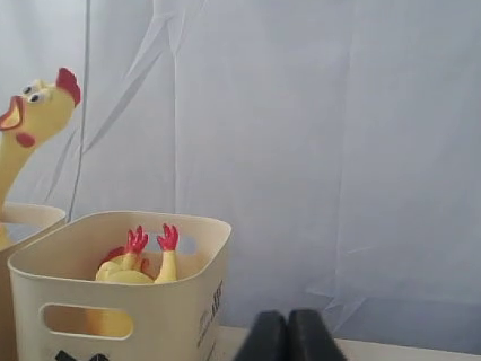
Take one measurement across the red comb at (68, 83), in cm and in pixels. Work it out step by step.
Physical span ≈ 2.6 cm
Edge pixels: (59, 74), (80, 96)
Apparent span = √((80 − 59)² + (96 − 74)²) = 30 px
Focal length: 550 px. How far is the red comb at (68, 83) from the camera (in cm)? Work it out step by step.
Depth = focal length × physical span / apparent span = 550 × 2.6 / 30 = 47.7 cm
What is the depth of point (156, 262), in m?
0.699
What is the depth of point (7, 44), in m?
0.840
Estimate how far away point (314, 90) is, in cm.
77.3
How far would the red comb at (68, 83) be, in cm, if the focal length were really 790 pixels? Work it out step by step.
Depth = focal length × physical span / apparent span = 790 × 2.6 / 30 = 68.5 cm
